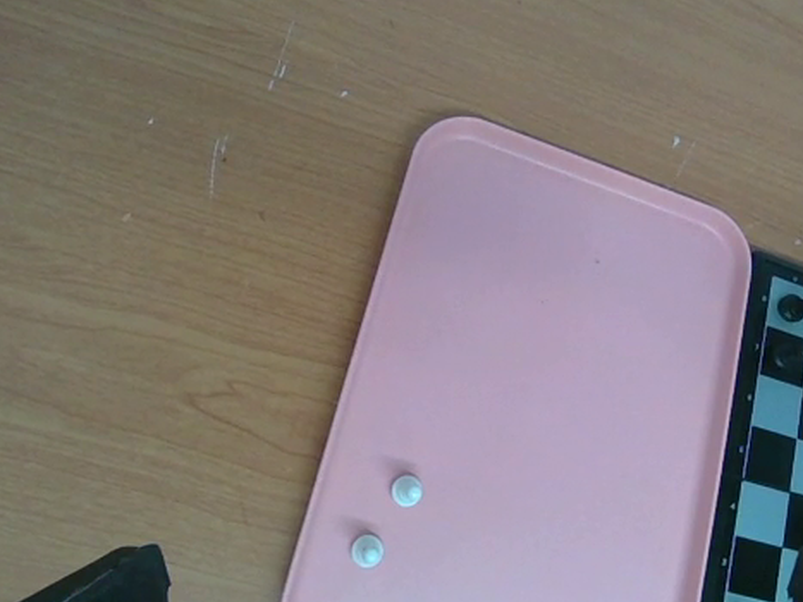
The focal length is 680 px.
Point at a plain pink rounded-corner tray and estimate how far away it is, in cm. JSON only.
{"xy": [544, 363], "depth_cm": 38.0}
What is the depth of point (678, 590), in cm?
37.6
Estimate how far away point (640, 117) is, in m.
0.429
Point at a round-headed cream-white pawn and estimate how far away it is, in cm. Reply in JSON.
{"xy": [368, 549], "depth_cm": 32.8}
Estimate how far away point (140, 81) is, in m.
0.352
